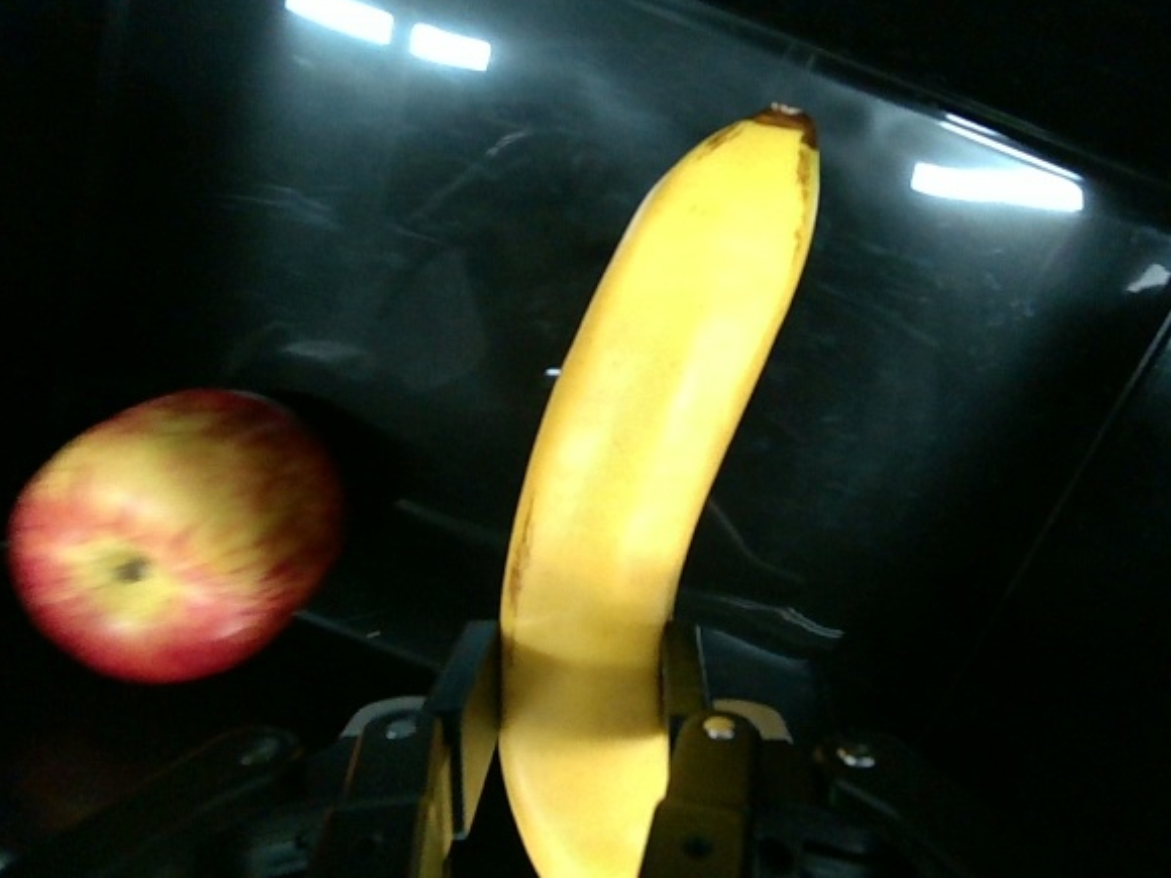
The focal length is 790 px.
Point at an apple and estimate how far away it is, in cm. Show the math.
Location: (180, 529)
Edge pixels: (112, 418), (247, 655)
Span in pixels = √((247 − 112)² + (655 − 418)²) = 273 px
True span ≈ 6.7 cm
Distance = focal length × true span / span in pixels = 790 × 6.7 / 273 = 19.4 cm
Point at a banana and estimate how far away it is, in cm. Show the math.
Location: (665, 362)
Edge pixels: (532, 457), (704, 502)
Span in pixels = √((704 − 532)² + (502 − 457)²) = 178 px
True span ≈ 3.2 cm
Distance = focal length × true span / span in pixels = 790 × 3.2 / 178 = 14.2 cm
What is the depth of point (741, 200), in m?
0.129
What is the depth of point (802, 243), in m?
0.133
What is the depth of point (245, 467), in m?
0.193
